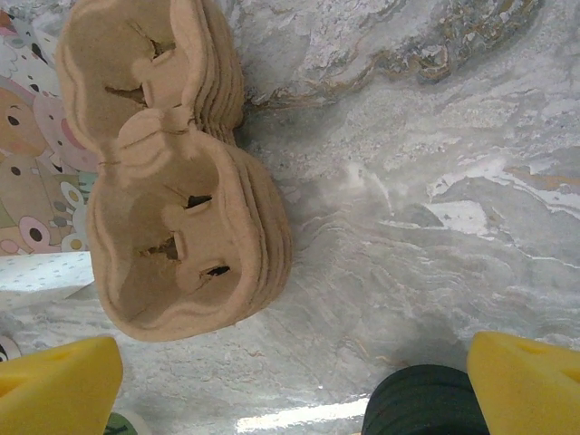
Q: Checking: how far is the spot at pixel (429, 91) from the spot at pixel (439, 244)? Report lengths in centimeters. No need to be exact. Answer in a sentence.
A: The straight-line distance between the spot at pixel (429, 91) and the spot at pixel (439, 244) is 10 cm.
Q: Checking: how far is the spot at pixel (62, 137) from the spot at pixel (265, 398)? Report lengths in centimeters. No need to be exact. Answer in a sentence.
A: The straight-line distance between the spot at pixel (62, 137) and the spot at pixel (265, 398) is 25 cm.
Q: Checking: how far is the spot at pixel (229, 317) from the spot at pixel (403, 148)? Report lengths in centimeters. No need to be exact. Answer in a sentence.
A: The straight-line distance between the spot at pixel (229, 317) and the spot at pixel (403, 148) is 15 cm.
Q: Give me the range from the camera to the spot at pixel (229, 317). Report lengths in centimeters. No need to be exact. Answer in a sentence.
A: Looking through the camera, the spot at pixel (229, 317) is about 17 cm away.
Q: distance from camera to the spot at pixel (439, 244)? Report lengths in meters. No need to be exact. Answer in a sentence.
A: Seen from the camera, the spot at pixel (439, 244) lies at a depth of 0.22 m.
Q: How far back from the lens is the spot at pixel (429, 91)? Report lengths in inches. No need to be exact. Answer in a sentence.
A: The distance between the lens and the spot at pixel (429, 91) is 9 in.
